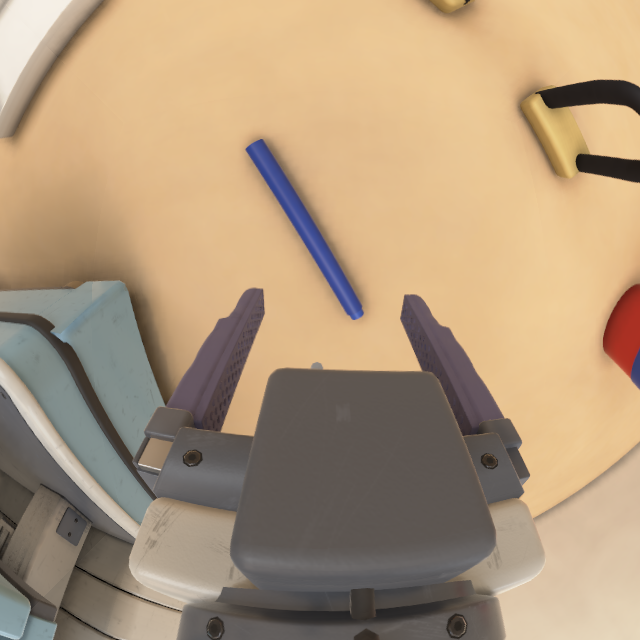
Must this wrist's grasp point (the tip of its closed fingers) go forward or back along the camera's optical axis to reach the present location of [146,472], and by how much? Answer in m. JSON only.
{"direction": "back", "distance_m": 0.109}

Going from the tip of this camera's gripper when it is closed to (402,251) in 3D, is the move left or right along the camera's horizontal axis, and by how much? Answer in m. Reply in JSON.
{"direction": "right", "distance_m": 0.079}

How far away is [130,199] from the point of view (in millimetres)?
265

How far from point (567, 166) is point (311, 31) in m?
0.297

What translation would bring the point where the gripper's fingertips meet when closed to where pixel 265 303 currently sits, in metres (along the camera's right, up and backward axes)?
(-0.070, 0.009, -0.158)

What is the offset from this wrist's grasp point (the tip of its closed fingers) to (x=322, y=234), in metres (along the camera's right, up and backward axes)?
(-0.005, 0.077, -0.118)

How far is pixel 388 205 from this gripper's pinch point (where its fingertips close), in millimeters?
157

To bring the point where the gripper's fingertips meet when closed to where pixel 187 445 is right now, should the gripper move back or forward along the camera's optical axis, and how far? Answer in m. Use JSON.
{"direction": "back", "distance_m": 0.111}

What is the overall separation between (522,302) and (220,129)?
40.4 cm

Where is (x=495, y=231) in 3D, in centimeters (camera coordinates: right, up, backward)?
(19.5, 9.9, -27.3)

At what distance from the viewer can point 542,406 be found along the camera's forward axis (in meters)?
0.408

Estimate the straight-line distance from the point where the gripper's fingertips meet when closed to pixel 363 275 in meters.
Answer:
0.148

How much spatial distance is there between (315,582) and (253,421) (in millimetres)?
434

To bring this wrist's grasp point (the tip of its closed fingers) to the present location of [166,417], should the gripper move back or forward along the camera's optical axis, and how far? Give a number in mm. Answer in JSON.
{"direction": "back", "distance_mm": 96}

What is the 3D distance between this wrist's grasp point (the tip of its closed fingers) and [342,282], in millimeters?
128

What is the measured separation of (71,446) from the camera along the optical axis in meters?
0.172

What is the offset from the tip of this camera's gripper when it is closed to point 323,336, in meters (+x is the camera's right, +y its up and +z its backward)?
(-0.004, -0.029, -0.177)

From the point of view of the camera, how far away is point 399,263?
298mm

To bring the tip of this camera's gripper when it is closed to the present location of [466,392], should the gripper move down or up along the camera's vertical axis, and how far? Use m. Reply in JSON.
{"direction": "down", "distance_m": 0.034}

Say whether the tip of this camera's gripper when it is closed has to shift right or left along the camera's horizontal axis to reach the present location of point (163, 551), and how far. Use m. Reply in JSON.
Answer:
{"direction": "left", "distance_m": 0.035}
